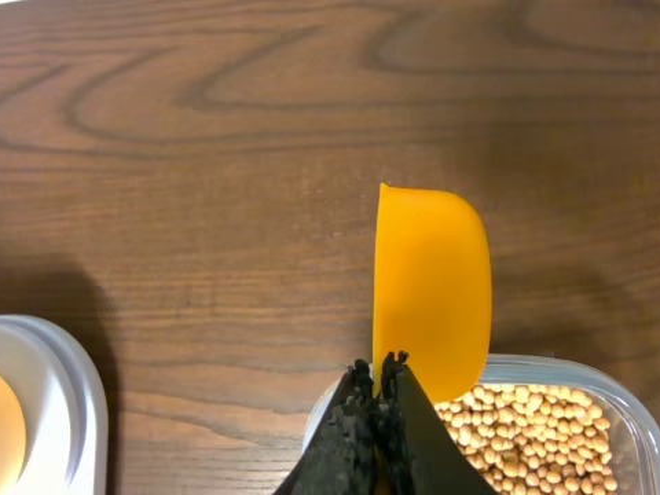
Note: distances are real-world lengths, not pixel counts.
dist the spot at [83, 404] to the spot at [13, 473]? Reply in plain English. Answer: It's about 1.9 inches.
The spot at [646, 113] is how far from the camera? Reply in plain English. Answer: Roughly 10.2 inches.
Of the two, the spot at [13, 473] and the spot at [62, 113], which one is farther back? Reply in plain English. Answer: The spot at [62, 113], by depth.
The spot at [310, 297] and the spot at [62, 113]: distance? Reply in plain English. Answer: About 9.9 inches apart.
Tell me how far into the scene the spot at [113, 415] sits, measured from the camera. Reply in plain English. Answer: About 12.6 inches.
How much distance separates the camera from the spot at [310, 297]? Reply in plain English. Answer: 11.6 inches or so.
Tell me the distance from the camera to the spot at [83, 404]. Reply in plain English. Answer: It's 11.7 inches away.
